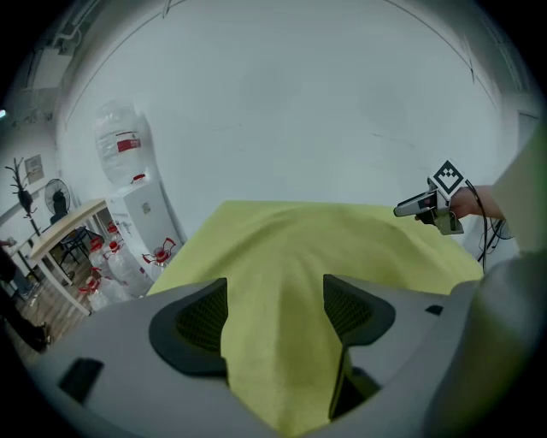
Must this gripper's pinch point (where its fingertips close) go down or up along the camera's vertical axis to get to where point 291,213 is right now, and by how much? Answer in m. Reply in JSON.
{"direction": "up", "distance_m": 0.066}

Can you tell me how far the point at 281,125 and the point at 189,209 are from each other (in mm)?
723

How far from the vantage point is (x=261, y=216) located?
368 millimetres

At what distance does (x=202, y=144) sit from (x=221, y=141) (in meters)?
0.112

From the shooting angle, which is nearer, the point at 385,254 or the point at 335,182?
the point at 385,254

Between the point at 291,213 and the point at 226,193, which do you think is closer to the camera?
the point at 291,213

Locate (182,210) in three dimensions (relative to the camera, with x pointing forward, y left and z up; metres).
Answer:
(0.753, 0.615, 0.044)

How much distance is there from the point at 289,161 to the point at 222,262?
0.528 meters

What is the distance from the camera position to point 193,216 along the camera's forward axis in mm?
766

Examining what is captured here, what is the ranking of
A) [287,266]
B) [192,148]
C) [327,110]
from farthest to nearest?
[192,148] → [327,110] → [287,266]

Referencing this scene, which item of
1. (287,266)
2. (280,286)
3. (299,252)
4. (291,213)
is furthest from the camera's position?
(291,213)

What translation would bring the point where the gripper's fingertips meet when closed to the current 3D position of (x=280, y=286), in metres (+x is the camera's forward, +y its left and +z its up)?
(0.077, -0.001, -0.054)

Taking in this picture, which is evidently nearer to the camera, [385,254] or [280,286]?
[280,286]

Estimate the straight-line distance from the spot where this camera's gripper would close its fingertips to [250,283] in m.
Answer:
0.104

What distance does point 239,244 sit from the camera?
0.260m

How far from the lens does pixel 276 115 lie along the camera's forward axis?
0.484 meters

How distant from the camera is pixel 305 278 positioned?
0.200m

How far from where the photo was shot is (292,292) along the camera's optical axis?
179 mm

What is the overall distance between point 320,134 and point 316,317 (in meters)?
0.649

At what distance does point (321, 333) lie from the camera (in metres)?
0.125

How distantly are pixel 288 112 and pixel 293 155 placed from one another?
0.643 ft

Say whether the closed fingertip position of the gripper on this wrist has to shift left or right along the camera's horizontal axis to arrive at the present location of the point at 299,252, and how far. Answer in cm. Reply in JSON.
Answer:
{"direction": "right", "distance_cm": 4.2}

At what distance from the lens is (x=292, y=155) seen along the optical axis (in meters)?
0.565

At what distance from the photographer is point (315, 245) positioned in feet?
0.885

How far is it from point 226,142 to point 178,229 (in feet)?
2.387

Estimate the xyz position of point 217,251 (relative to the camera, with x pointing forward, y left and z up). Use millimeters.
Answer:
(237, 113, -68)

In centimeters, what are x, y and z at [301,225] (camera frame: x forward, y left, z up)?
(33.5, -7.0, -2.1)
